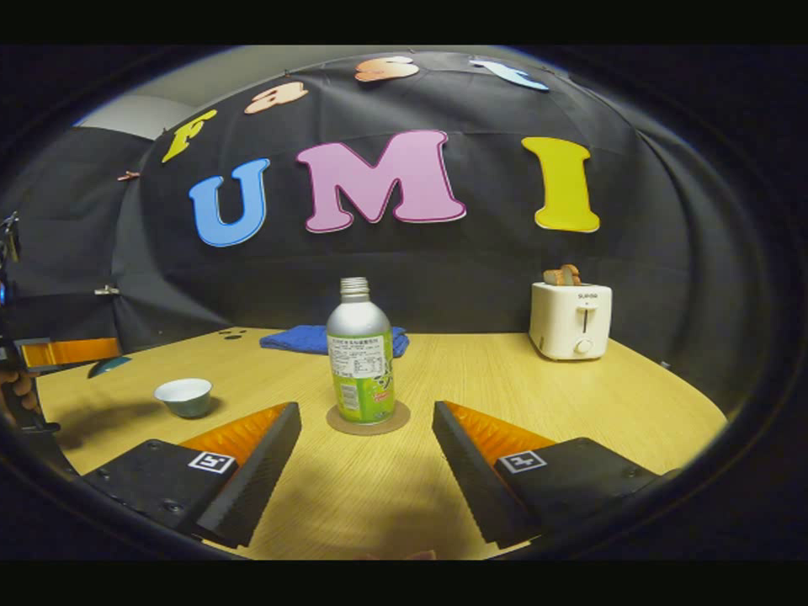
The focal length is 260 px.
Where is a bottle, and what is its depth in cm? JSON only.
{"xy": [356, 329], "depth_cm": 23.4}
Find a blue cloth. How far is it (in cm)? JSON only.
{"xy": [304, 339], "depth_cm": 55.4}
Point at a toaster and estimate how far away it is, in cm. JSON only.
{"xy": [570, 308], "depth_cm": 31.5}
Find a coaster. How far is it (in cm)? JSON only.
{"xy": [401, 415], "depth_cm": 27.1}
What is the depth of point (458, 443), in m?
0.097
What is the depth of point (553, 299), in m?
0.338
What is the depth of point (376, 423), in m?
0.255
